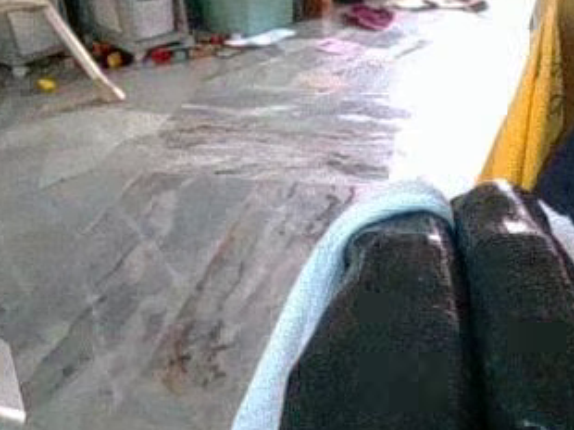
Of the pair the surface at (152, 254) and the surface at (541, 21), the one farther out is the surface at (152, 254).
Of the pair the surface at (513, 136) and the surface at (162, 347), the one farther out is the surface at (162, 347).
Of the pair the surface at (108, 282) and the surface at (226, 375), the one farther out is the surface at (108, 282).
